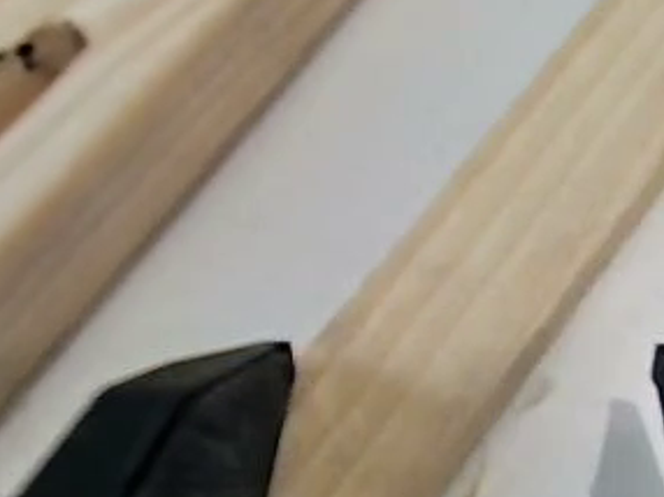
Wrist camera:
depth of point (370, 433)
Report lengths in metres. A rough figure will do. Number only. 0.10
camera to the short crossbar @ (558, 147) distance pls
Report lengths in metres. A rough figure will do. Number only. 0.11
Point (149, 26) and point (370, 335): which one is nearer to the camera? point (370, 335)
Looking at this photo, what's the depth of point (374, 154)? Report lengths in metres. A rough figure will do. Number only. 0.13
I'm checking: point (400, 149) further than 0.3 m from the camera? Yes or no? no
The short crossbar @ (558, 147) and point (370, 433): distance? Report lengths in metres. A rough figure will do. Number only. 0.06
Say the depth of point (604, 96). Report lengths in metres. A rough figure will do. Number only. 0.12
